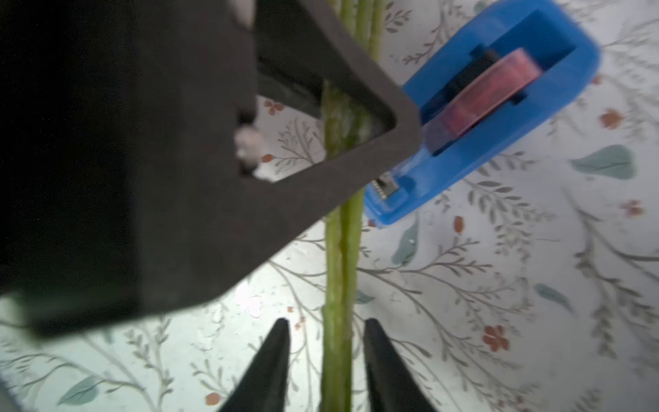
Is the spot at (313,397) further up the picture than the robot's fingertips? no
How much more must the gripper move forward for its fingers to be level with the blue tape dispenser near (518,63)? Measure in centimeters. approximately 4.3cm
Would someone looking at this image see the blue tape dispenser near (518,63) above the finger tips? yes
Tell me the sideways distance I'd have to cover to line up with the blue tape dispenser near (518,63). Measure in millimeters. 76mm right
